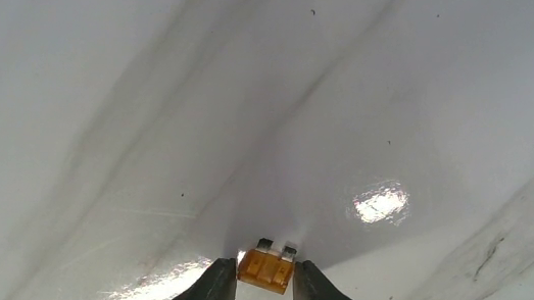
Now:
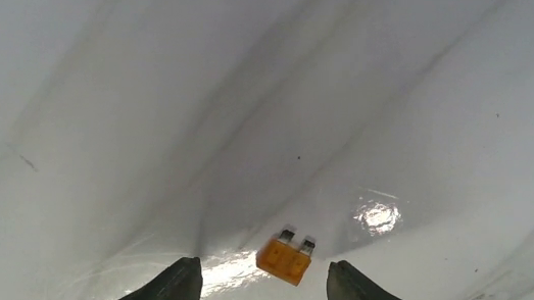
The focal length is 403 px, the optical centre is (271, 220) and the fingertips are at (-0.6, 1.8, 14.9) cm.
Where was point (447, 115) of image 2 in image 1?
[334, 145]
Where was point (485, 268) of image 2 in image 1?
[401, 296]
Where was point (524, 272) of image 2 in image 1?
[444, 298]
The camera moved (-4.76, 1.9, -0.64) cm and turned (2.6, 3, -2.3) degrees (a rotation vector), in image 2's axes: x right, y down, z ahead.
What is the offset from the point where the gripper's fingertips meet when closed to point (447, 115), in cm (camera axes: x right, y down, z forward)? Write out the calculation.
In image 1: (334, 145)
Lens distortion: small
Without the rotation = (334, 145) rotated by (-2.6, -3, 2.3) degrees = (315, 166)
Disparity in x = 315 − 447 = -132 px
Pixels from centre = 315 − 271 = 44 px
Depth = (focal length × move right − pixels from centre × move ahead) ÷ disparity = (403 × (-4.76) − 44 × (-0.64)) ÷ (-132) = (-1918.28 − (-28.16)) ÷ (-132) = -1890.12 ÷ (-132) = 14.3 cm
Right of the camera = (x − centre x) × depth ÷ focal length = (447 − 271) × 14.3 ÷ 403 = 6.2 cm
Down from the camera = (y − centre y) × depth ÷ focal length = (115 − 220) × 14.3 ÷ 403 = -3.7 cm
From the fingertips = (right, down, depth) − fingertips = (6.2, -3.7, 14.3) − (-0.6, 1.8, 14.9) = (6.8, -5.5, -0.6) cm
Between the fingers? no
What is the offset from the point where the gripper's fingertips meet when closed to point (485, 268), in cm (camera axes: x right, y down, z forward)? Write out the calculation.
In image 1: (401, 296)
Lens distortion: small
Without the rotation = (401, 296) rotated by (-2.6, -3, 2.3) degrees = (376, 319)
Disparity in x = 376 − 485 = -109 px
Pixels from centre = 376 − 271 = 105 px
Depth = (focal length × move right − pixels from centre × move ahead) ÷ disparity = (403 × (-4.76) − 105 × (-0.64)) ÷ (-109) = (-1918.28 − (-67.2)) ÷ (-109) = -1851.08 ÷ (-109) = 17.0 cm
Right of the camera = (x − centre x) × depth ÷ focal length = (485 − 271) × 17.0 ÷ 403 = 9.0 cm
Down from the camera = (y − centre y) × depth ÷ focal length = (268 − 220) × 17.0 ÷ 403 = 2.0 cm
From the fingertips = (right, down, depth) − fingertips = (9.0, 2.0, 17.0) − (-0.6, 1.8, 14.9) = (9.6, 0.2, 2.1) cm
Between the fingers? no
